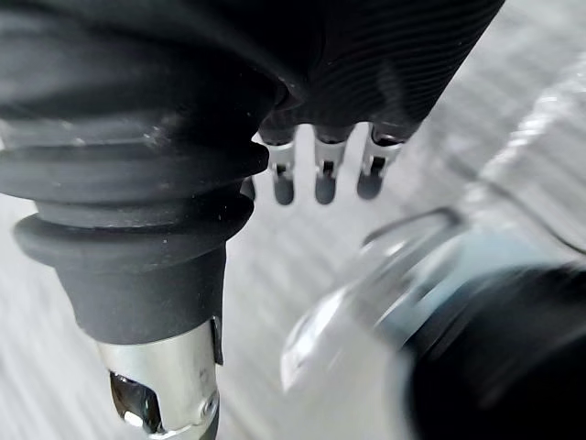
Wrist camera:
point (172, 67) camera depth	46 mm
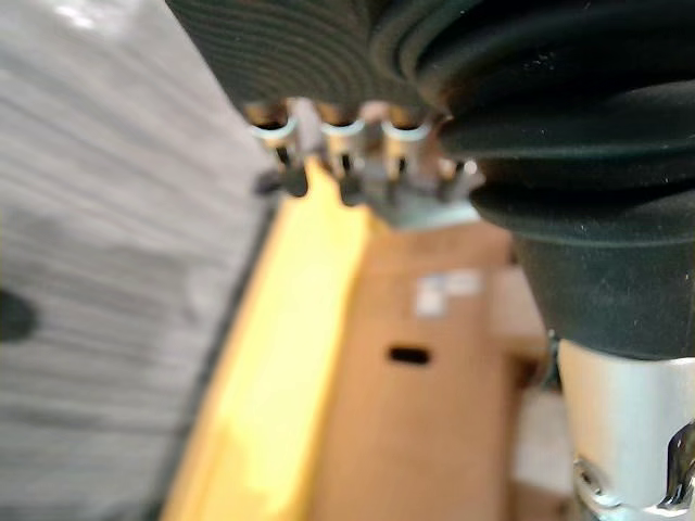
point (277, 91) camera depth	90 mm
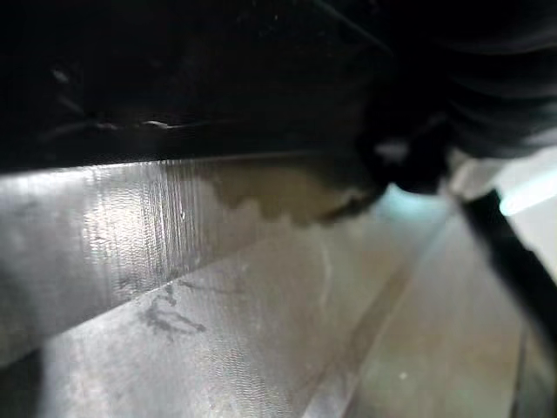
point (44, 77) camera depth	31 mm
